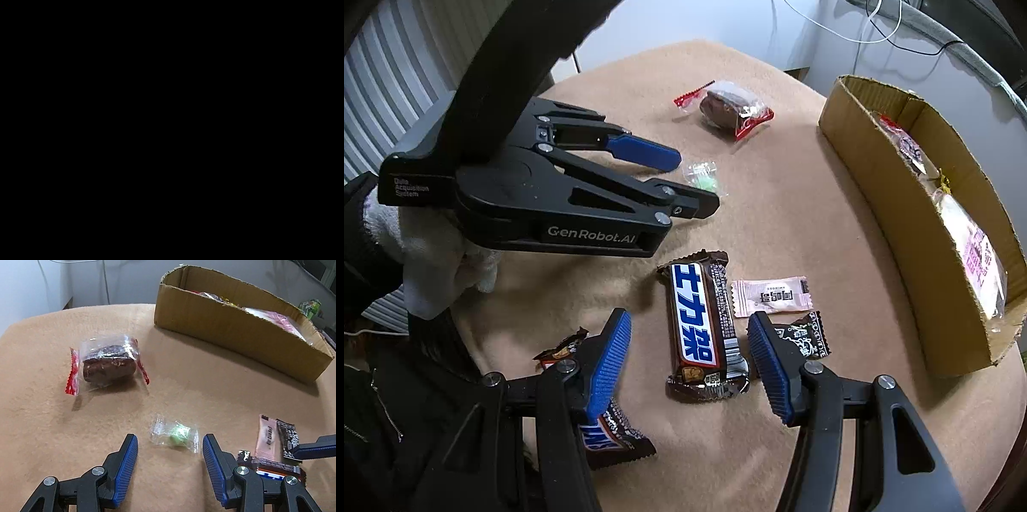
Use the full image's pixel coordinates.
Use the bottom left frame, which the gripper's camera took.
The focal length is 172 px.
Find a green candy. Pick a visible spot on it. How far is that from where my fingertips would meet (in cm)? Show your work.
Where the fingertips would meet: at (170, 438), depth: about 13.1 cm
Green candy: at (177, 435), depth: about 12.8 cm
Forward = object depth - fingertip depth = 12.8 - 13.1 = -0.3 cm
Right of the fingertips: about 0.5 cm
Down from the fingertips: about -0.3 cm
Distance = sqrt(forward^2 + right^2 + down^2) = sqrt((-0.3)^2 + 0.5^2 + (-0.3)^2) = 0.7 cm
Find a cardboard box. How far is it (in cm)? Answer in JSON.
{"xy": [229, 331], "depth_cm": 18.3}
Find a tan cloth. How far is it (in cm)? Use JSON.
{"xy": [34, 431], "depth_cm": 11.1}
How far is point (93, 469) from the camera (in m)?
0.076
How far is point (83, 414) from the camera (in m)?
0.131
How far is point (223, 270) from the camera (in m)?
0.523
